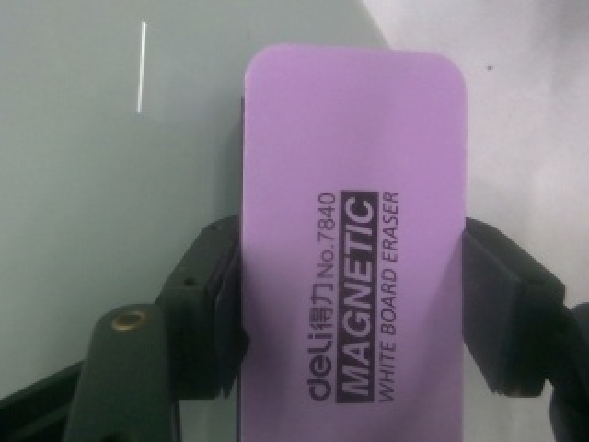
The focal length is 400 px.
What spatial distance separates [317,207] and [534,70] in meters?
0.212

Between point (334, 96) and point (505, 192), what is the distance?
0.152m

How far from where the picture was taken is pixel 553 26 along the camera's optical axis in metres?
0.231

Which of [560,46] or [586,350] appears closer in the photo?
[586,350]

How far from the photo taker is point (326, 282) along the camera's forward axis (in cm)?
7.9

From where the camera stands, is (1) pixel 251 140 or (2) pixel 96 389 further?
(1) pixel 251 140

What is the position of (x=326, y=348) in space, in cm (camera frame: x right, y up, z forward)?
(0.6, -2.5, 7.8)

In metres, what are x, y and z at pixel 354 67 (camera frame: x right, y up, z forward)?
(0.012, 0.031, 0.081)

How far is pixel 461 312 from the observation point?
80mm

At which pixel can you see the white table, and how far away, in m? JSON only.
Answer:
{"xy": [580, 139], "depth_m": 0.196}

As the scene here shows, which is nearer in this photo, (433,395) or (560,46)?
(433,395)

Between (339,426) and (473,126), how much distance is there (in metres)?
0.192

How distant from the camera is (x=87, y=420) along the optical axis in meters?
0.047

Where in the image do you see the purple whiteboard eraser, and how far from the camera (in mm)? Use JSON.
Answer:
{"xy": [354, 249], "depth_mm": 79}

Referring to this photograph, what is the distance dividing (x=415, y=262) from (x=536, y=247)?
0.439 feet

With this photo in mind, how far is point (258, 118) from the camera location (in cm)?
8.0

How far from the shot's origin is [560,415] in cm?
6.0

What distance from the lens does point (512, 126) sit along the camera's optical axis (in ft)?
0.693

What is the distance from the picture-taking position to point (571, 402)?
59 millimetres
